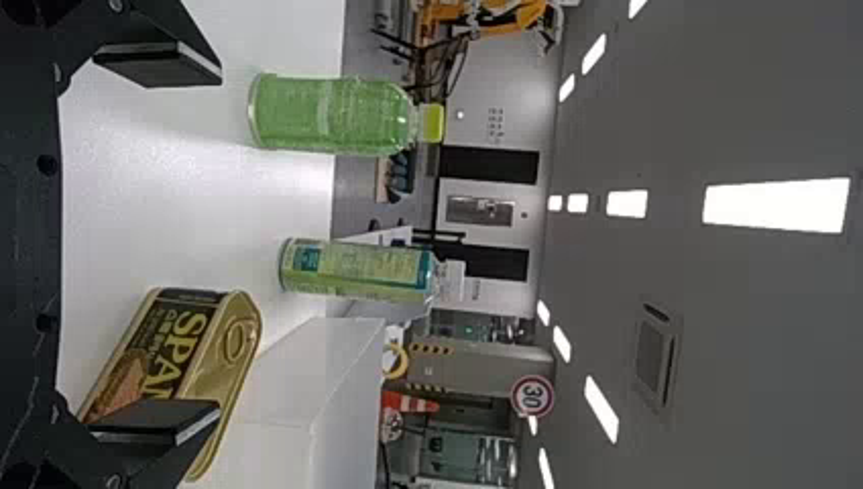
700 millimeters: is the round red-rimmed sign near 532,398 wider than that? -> no
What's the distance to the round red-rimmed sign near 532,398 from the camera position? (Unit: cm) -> Depth: 470.3 centimeters.
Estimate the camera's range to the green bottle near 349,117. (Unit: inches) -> Approximately 13.6 inches.
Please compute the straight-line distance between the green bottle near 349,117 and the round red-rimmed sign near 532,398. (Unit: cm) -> Around 483.7 centimeters, point to point.
